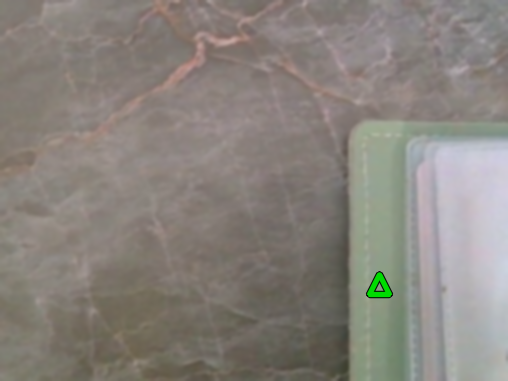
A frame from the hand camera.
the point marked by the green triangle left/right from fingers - 3.3 centimeters right
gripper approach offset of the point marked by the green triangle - 3.4 centimeters
